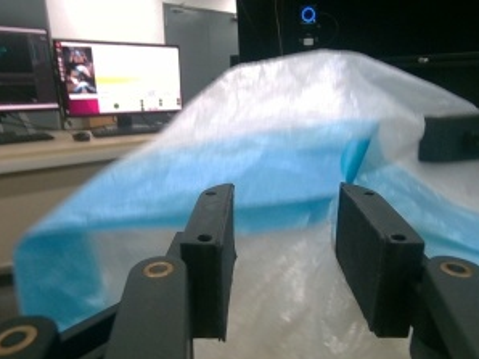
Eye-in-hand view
Operator: Check whether the width of the monitor at column 116, row 76 is under 40 centimetres.
Robot: Yes.
